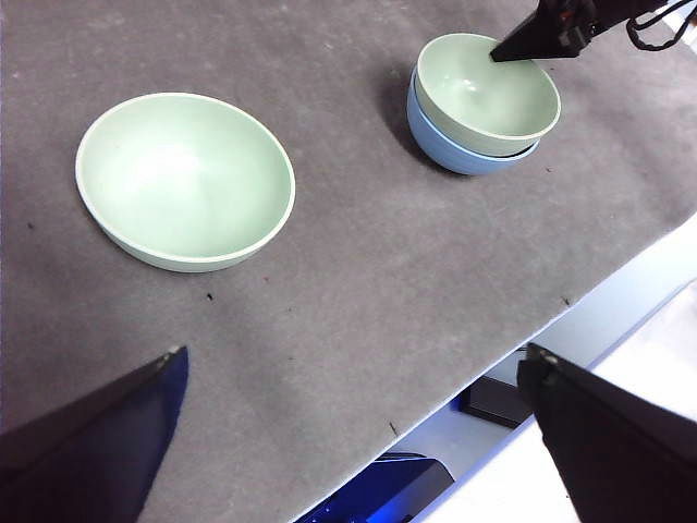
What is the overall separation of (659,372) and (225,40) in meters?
0.507

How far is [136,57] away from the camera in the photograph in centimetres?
42.5

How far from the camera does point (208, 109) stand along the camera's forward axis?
370 mm

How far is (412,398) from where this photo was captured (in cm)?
36.5

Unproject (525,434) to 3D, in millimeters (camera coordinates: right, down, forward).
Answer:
(132, 135, 388)

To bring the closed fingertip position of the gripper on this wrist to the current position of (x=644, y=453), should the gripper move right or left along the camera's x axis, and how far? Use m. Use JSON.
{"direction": "right", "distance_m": 0.050}

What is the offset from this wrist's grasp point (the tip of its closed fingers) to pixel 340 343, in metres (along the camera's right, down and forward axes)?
(-0.012, 0.034, 0.233)

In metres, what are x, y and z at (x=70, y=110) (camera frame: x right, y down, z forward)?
(-0.219, -0.116, 0.380)

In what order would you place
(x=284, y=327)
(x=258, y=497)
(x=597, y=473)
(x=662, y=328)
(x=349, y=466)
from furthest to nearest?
(x=662, y=328) > (x=284, y=327) > (x=349, y=466) > (x=258, y=497) > (x=597, y=473)

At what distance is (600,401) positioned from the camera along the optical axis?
9.8cm

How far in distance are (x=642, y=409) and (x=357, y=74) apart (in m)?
0.479

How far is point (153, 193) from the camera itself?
36.7 centimetres

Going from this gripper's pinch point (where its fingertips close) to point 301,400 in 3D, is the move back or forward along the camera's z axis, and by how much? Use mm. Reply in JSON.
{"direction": "forward", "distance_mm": 203}

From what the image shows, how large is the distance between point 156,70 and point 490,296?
0.350 metres

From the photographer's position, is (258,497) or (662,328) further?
(662,328)

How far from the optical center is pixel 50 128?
1.205 ft

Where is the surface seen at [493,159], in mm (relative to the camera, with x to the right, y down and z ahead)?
(122, -91, 441)

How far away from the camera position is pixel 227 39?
1.549 feet

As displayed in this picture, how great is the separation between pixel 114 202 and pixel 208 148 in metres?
0.083

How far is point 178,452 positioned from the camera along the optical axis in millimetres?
297

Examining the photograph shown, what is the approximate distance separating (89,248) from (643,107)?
2.338 ft

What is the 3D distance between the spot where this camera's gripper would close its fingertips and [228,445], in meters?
0.211

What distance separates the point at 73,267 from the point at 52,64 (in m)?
0.182

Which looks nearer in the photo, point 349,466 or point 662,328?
point 349,466

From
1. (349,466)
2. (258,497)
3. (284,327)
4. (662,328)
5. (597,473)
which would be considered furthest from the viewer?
(662,328)

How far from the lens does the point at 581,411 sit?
0.344 ft

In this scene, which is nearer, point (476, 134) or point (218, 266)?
point (218, 266)
